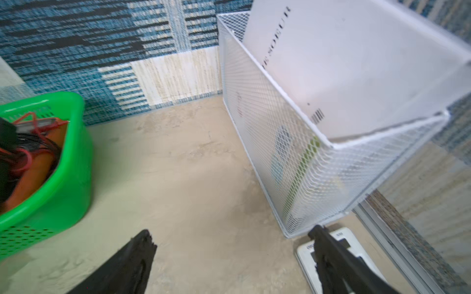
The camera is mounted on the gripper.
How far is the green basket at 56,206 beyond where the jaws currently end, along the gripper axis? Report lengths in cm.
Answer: Roughly 9.3 cm ahead of the tips.
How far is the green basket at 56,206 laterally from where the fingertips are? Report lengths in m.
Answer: Should be 0.227 m left.
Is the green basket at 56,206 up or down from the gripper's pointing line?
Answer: Shift down.
